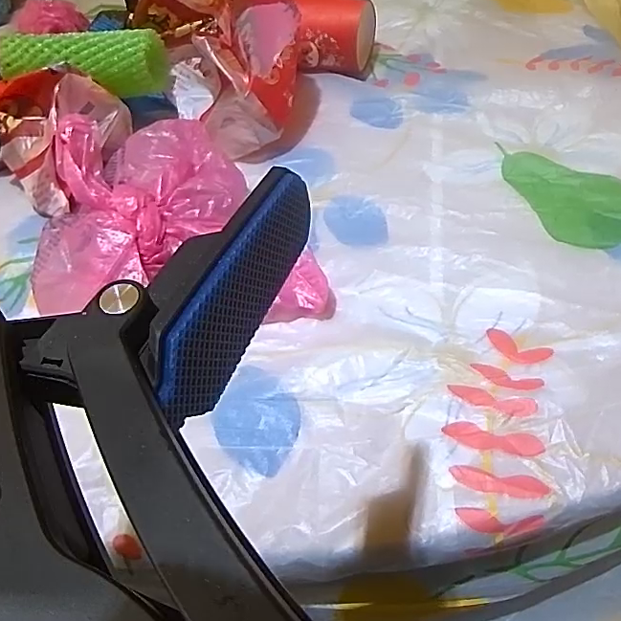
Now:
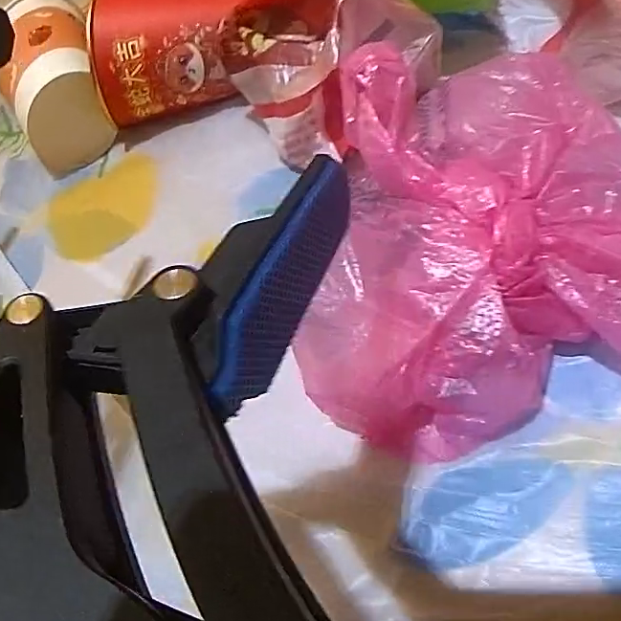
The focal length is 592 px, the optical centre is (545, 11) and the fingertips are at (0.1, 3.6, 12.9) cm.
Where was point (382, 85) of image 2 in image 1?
[75, 140]
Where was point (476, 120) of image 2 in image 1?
[135, 161]
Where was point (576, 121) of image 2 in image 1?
[201, 161]
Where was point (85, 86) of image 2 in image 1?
out of view
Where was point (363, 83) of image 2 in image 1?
[64, 139]
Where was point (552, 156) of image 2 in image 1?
[178, 180]
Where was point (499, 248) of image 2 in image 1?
[139, 232]
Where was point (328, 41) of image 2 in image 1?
[50, 118]
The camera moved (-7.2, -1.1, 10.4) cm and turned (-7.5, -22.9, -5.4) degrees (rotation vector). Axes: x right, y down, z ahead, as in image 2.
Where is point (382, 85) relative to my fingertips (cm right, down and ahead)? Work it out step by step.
Same point in image 1: (75, 140)
Lens distortion: too large to triangulate
Estimated depth: about 16.6 cm
Right of the camera = (x - centre x) * depth / focal length = (382 - 545) * 16.6 / 592 = -4.6 cm
Down from the camera = (y - centre y) * depth / focal length = (85 - 11) * 16.6 / 592 = 2.1 cm
From the fingertips = (right, down, depth) - fingertips = (-4.6, 2.1, 16.6) - (0.1, 3.6, 12.9) = (-4.7, -1.5, 3.7) cm
If I closed now, would that point be between the fingertips? no
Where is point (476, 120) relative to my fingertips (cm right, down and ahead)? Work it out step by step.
Same point in image 1: (135, 161)
Lens distortion: too large to triangulate
Estimated depth: about 17.9 cm
Right of the camera = (x - centre x) * depth / focal length = (476 - 545) * 17.9 / 592 = -2.1 cm
Down from the camera = (y - centre y) * depth / focal length = (120 - 11) * 17.9 / 592 = 3.3 cm
From the fingertips = (right, down, depth) - fingertips = (-2.1, 3.3, 17.9) - (0.1, 3.6, 12.9) = (-2.2, -0.3, 5.0) cm
If I closed now, would that point be between the fingertips? no
